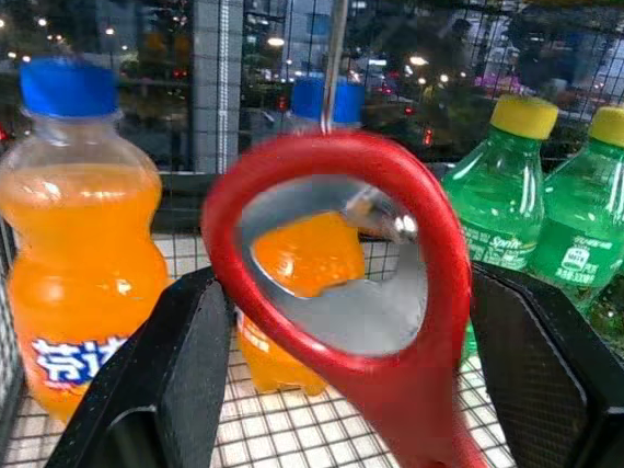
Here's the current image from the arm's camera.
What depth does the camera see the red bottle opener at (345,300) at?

3.6 in

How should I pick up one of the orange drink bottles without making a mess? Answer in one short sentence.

Grip it gently around the narrow waist and keep it upright without squeezing hard.

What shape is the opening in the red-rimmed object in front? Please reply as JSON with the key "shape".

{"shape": "rounded oval"}

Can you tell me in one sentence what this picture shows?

A gripper's two black fingers are near a red-rimmed metal tool with a large opening, in front of bottles of orange and green soft drinks standing on a wire grid, with city lights in the dark background.

